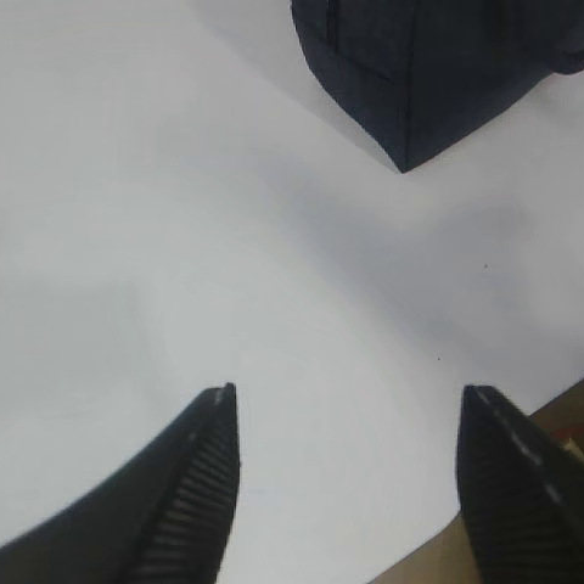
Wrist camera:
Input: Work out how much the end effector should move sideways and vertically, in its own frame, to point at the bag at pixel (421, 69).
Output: 0.046 metres right, 0.057 metres up
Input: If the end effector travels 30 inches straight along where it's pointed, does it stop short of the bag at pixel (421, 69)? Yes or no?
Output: No
